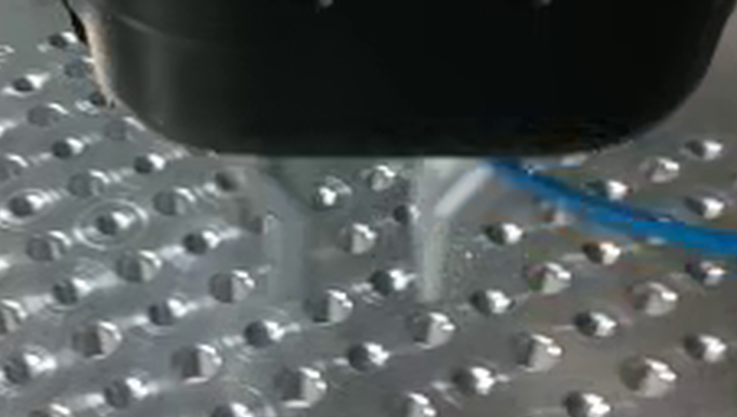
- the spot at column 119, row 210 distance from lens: 8 inches.
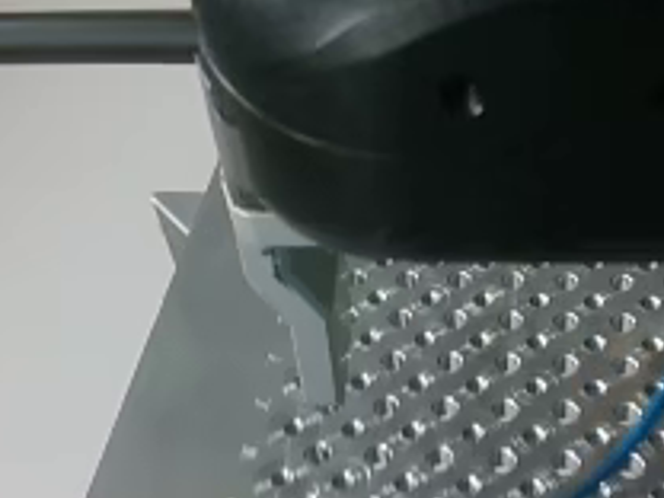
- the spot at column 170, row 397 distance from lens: 13 inches.
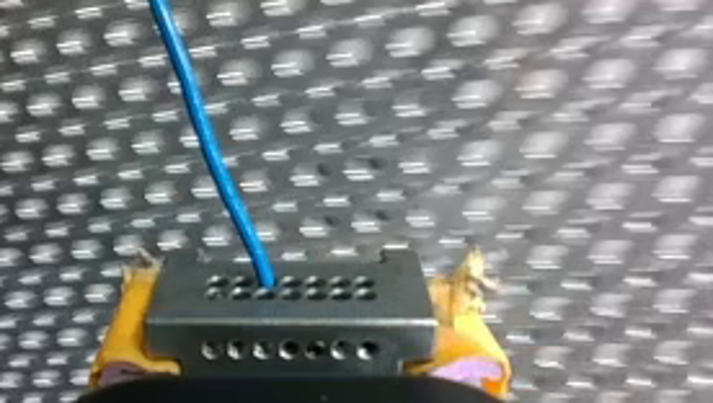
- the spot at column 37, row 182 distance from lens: 12 inches.
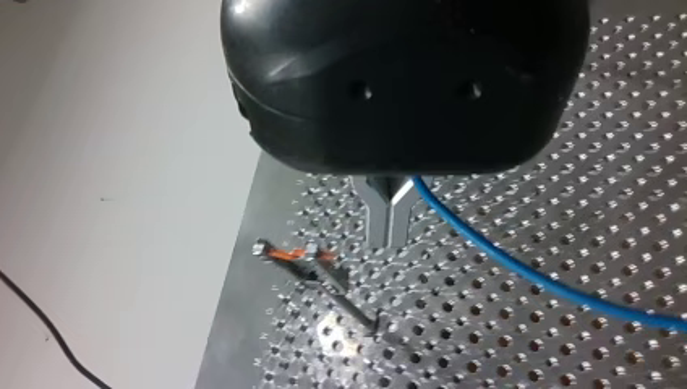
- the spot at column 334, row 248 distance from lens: 16 inches.
